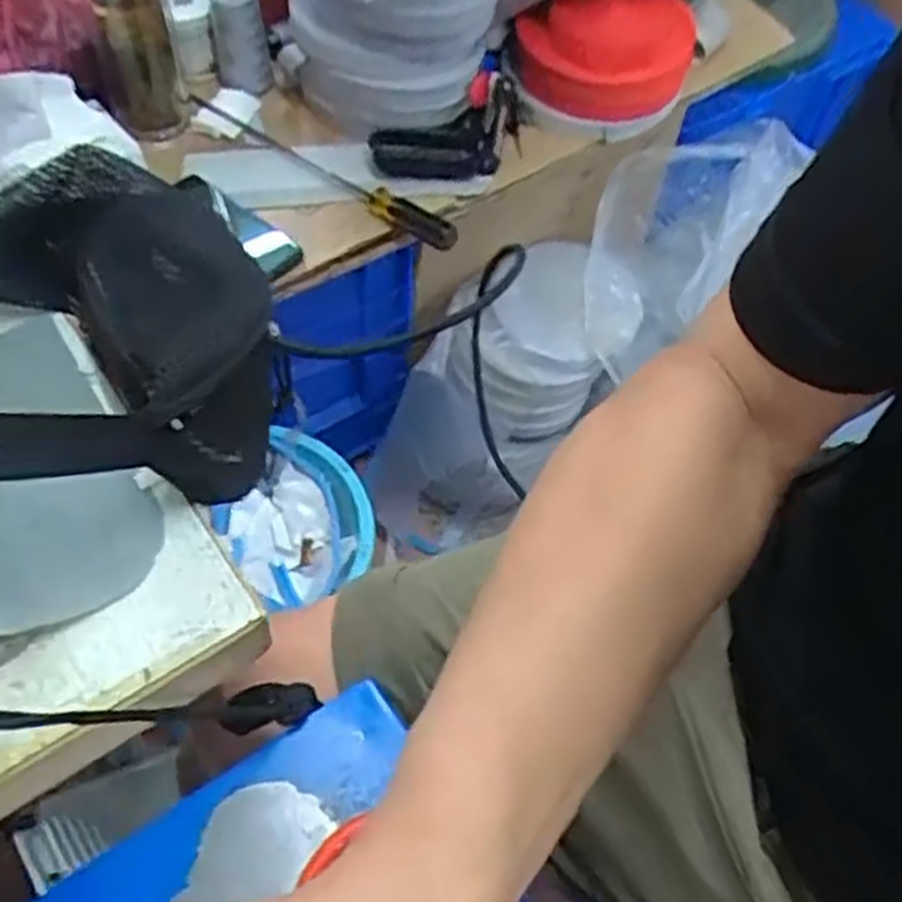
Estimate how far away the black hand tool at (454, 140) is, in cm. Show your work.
Opposite edges: (376, 169), (517, 93)
Actual size across the line of sight ≈ 16.9 cm
Size in the image = √((517 − 376)² + (169 − 93)²) = 160 px
Focal length ≈ 910 px
Distance = focal length × actual size / size in the image = 910 × 16.9 / 160 = 96.1 cm
